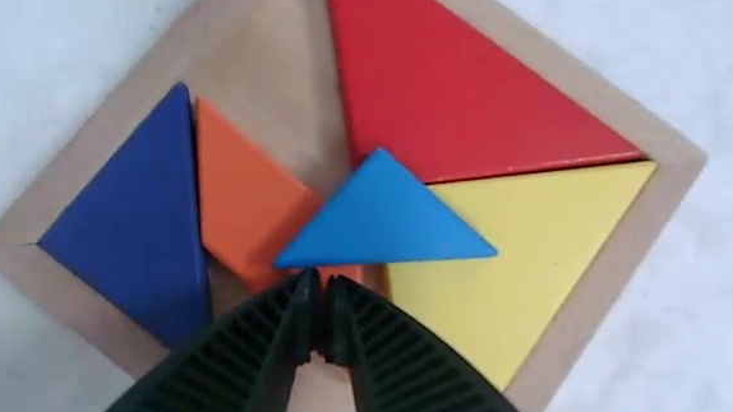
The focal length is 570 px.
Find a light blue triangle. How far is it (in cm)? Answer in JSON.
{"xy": [385, 226], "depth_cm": 12.9}
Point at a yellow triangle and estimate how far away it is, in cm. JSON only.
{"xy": [526, 253], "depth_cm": 13.5}
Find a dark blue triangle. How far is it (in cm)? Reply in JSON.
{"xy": [134, 222], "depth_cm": 12.8}
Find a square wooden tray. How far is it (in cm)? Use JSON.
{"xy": [276, 49], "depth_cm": 14.2}
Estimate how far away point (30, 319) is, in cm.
12.9
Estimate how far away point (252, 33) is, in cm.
14.2
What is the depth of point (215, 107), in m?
0.138
